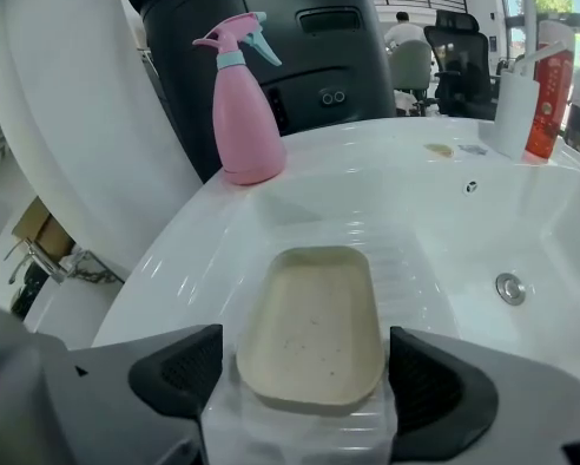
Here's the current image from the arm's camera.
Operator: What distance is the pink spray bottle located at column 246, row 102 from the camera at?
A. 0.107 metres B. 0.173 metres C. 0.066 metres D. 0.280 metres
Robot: B
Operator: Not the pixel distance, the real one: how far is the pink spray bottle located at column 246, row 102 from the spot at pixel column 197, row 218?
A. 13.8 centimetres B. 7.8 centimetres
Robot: A
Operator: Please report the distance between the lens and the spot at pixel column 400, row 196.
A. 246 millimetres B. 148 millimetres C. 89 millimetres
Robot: B
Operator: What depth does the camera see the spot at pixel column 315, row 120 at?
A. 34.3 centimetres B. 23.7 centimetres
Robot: A
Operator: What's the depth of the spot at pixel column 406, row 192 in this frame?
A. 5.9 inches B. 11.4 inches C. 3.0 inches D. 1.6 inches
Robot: A
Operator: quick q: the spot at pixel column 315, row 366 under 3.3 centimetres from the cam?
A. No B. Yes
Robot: A
